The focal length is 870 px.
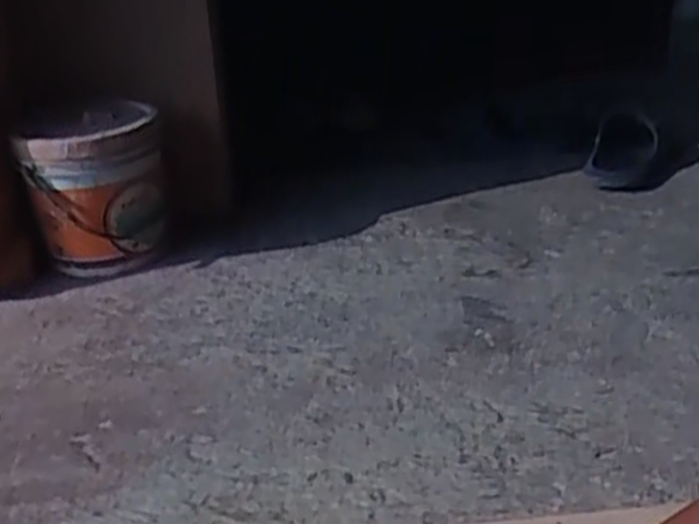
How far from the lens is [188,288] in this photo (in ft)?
3.62

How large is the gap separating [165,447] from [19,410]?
0.19 metres

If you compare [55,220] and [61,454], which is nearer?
[61,454]

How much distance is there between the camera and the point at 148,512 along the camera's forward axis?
0.76 metres

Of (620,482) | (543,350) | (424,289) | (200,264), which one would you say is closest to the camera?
(620,482)

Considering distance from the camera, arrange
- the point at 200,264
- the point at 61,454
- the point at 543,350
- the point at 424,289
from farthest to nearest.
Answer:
the point at 200,264 > the point at 424,289 > the point at 543,350 > the point at 61,454

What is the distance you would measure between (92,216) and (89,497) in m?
0.44

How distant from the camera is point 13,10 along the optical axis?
1.12m

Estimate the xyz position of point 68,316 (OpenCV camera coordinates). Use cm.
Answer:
(-34.2, 6.6, 106.0)

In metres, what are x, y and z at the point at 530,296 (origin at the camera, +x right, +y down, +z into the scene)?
(0.224, 0.043, 1.070)

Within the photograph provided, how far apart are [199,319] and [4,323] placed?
247mm

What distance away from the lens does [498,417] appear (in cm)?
85.1

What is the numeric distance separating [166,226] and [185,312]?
0.589 ft

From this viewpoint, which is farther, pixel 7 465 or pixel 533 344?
pixel 533 344

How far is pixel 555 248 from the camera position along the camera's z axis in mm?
1193

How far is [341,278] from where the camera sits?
1.14 m

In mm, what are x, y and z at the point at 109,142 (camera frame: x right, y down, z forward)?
(-296, -147, 1075)

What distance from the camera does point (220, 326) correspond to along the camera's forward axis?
1032 millimetres

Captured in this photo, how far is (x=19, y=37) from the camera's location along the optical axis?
1.14 metres

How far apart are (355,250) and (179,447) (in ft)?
1.50

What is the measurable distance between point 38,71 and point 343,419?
633 mm

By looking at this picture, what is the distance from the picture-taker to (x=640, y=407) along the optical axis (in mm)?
856
